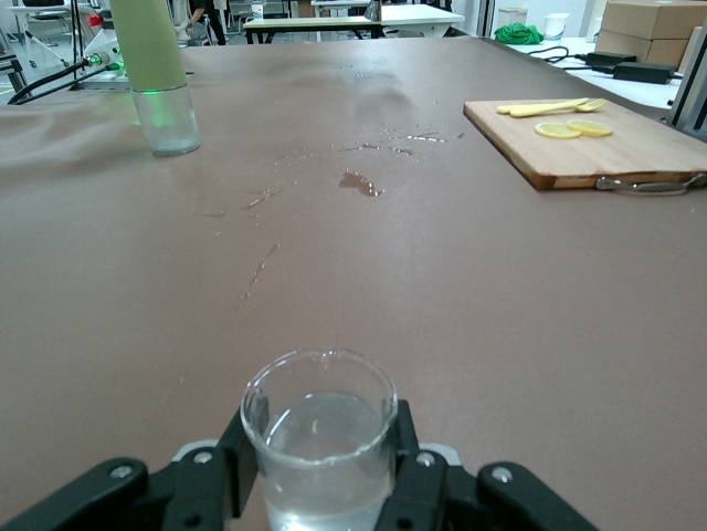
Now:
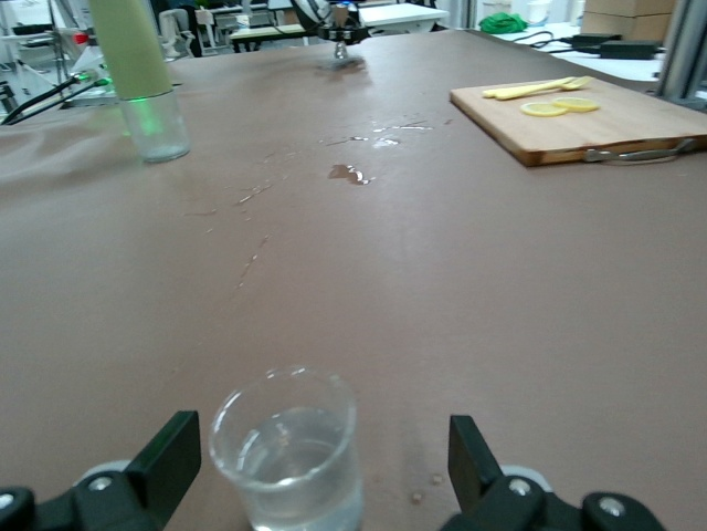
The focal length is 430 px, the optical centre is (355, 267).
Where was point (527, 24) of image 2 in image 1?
[543, 37]
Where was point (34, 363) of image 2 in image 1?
[38, 363]
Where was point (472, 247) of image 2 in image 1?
[481, 271]
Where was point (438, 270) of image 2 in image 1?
[446, 293]
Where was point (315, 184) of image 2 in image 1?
[325, 191]
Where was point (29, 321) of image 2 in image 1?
[33, 317]
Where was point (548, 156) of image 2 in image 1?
[560, 181]
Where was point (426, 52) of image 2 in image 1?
[441, 58]
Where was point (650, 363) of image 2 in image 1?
[654, 408]
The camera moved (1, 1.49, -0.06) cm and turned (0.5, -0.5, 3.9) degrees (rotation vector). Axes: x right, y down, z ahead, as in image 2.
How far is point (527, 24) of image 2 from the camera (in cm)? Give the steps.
In image 1: (543, 37)
Lens distortion: small
Without the rotation = (543, 37) rotated by (-0.5, 0.5, -3.9) degrees = (531, 29)
Shift in y = 29 − 24 = 5 px, too small to triangulate
Estimated depth ≈ 148.0 cm
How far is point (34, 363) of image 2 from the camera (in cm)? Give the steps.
In image 1: (38, 363)
Lens distortion: small
Without the rotation = (38, 363) rotated by (-0.5, 0.5, -3.9) degrees = (50, 387)
Shift in y = 387 − 363 = 24 px
Pixels from centre = 387 − 267 = 120 px
Depth = (focal length × move down − pixels from centre × move ahead) / shift = (430 × 1.49 − 120 × (-0.06)) / 24 = (640.7 − (-7.2)) / 24 = 647.9 / 24 = 27.0 cm
